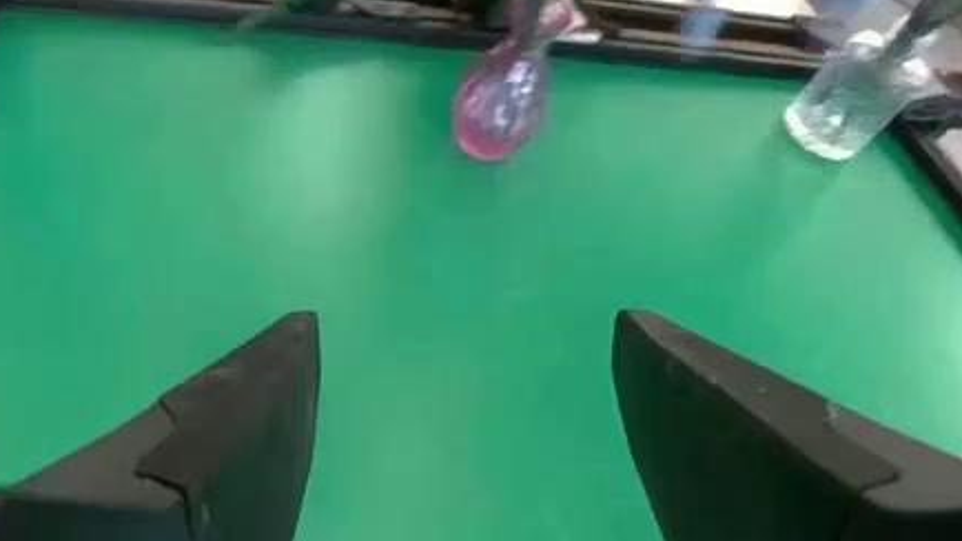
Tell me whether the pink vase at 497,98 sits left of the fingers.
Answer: no
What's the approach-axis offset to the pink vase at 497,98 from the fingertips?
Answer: 34.9 centimetres
